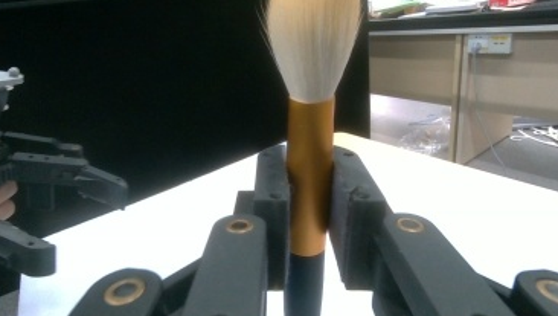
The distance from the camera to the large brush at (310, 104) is nine centimetres.
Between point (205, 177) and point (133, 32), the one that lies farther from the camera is point (133, 32).
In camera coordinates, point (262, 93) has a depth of one hundred forty-four centimetres.
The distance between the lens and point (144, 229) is forty-five centimetres.
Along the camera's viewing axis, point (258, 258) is six centimetres out.
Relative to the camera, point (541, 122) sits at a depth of two hundred fourteen centimetres.
